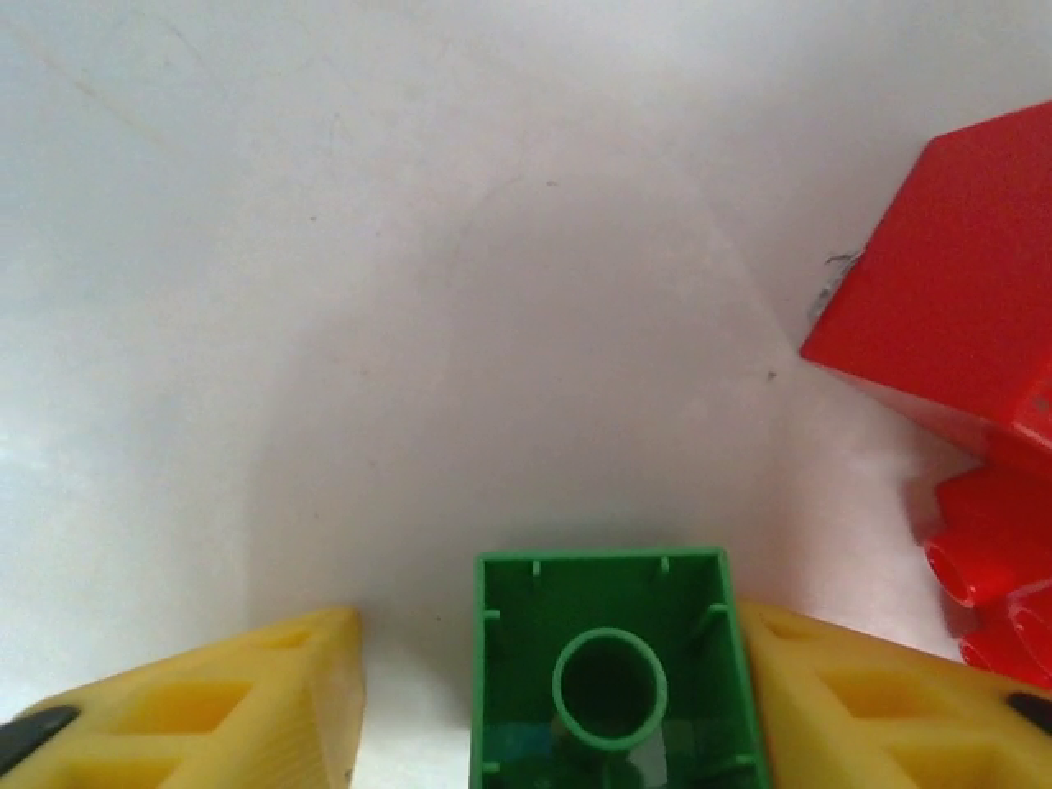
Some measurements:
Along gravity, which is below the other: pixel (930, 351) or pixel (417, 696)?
Pixel (417, 696) is lower.

